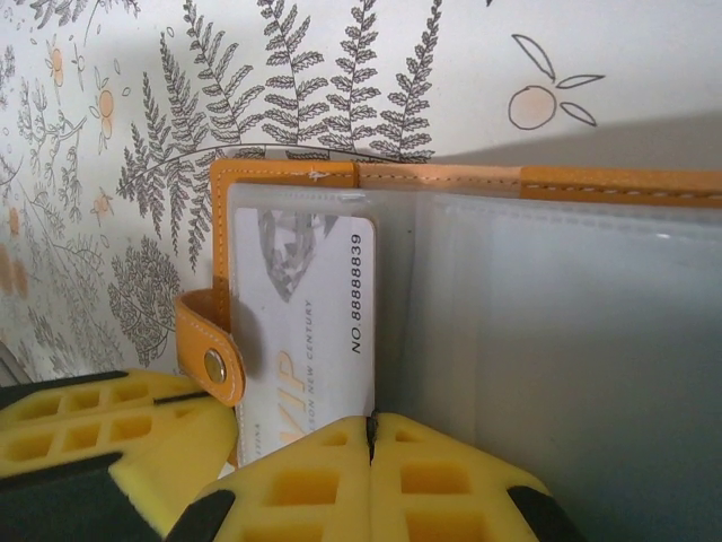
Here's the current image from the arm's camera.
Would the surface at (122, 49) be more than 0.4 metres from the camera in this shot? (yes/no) no
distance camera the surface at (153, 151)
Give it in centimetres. Roughly 16.6 centimetres.
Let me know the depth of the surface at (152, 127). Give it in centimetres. The camera is 16.4 centimetres from the surface at (152, 127).
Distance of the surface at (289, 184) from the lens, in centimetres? Approximately 11.2 centimetres.
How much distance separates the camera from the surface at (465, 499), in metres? The camera is 0.060 metres from the surface at (465, 499).
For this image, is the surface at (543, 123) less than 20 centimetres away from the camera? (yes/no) yes
